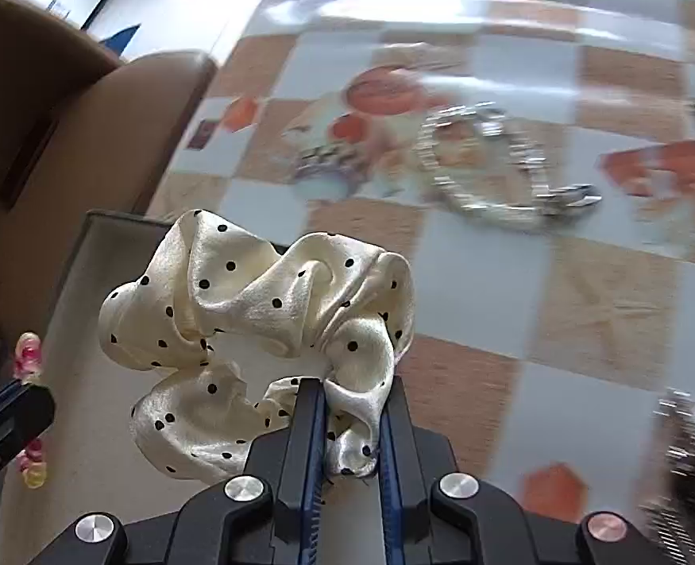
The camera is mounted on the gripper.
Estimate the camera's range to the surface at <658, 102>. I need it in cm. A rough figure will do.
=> 22
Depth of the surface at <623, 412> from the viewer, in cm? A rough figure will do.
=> 18
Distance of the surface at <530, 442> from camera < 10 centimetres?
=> no
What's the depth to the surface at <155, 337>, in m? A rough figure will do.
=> 0.12
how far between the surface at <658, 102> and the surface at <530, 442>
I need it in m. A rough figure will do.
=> 0.19
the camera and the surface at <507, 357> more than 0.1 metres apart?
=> yes
